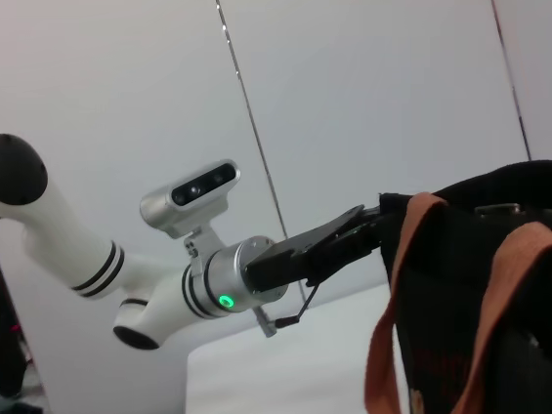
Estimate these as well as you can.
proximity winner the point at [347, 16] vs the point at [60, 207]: The point at [60, 207]
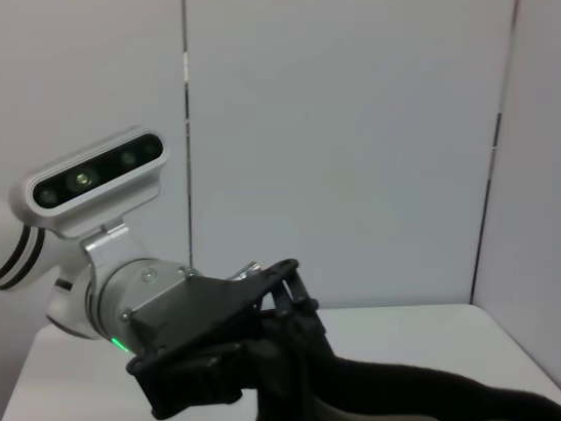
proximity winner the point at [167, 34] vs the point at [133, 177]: The point at [133, 177]
